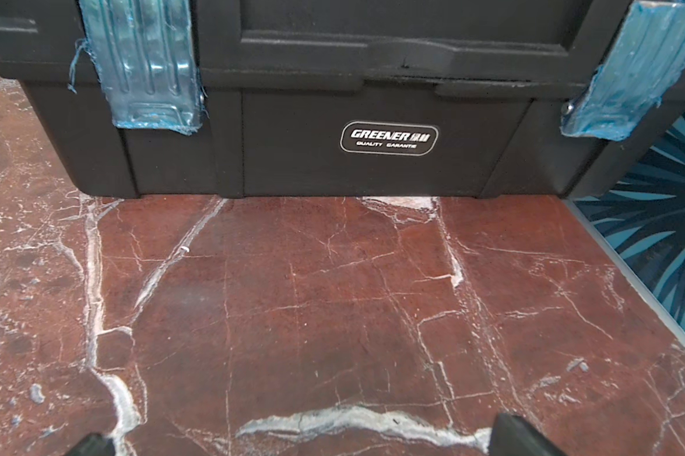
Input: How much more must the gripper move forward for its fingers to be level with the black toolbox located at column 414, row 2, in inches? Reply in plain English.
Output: Only counting the approach direction, the black toolbox located at column 414, row 2 is forward of the fingertip plane by 5.6in.
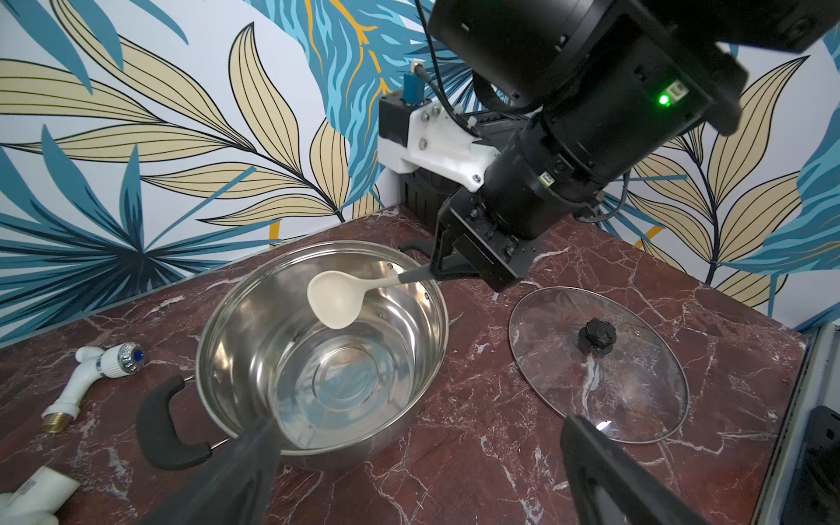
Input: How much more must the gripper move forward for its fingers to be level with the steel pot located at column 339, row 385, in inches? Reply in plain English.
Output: Only counting the approach direction, the steel pot located at column 339, row 385 is forward of the fingertip plane by 8.6in.
